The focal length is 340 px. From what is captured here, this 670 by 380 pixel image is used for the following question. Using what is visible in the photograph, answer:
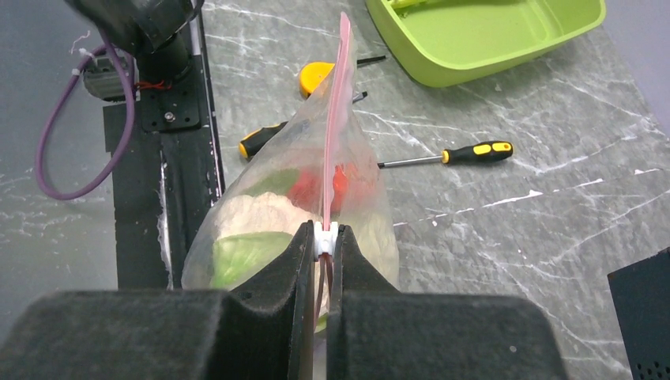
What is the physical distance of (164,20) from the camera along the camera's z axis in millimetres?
353

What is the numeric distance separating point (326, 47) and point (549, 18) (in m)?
0.405

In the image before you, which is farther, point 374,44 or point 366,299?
point 374,44

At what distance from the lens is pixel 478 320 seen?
3.1 cm

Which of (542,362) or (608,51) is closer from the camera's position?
(542,362)

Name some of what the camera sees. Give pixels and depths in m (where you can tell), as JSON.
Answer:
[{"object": "pink zipper", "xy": [336, 119], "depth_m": 0.140}, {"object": "red chili", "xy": [348, 184]}]

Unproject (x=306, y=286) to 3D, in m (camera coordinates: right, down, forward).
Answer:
(-0.008, 0.023, 0.081)

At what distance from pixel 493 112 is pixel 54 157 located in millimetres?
596

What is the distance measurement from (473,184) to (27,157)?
56.3 cm

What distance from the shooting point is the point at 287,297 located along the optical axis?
0.231 feet

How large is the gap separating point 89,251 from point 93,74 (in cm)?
23.0

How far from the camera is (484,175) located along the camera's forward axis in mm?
487

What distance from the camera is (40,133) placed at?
412 mm

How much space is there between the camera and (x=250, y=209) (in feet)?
0.684

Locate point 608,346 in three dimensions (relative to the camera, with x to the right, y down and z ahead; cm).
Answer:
(34.0, 20.0, 43.0)

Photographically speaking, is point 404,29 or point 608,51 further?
point 608,51

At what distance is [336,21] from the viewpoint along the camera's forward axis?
0.540 metres

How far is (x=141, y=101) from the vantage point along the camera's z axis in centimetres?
43.8
